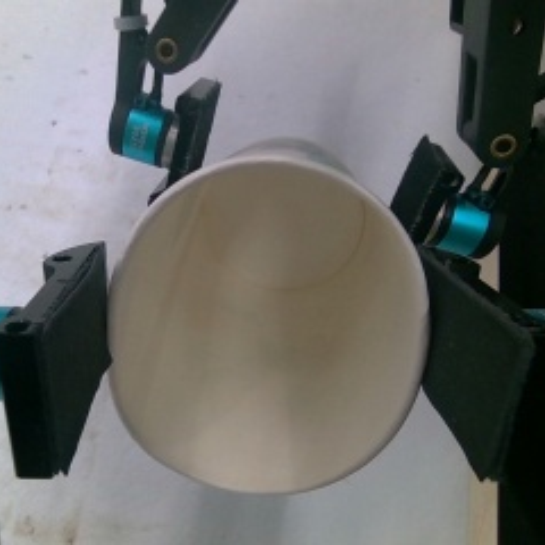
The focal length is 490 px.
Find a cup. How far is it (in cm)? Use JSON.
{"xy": [305, 414], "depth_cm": 10.0}
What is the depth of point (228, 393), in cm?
10.4
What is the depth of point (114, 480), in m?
0.19
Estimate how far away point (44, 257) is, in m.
0.22
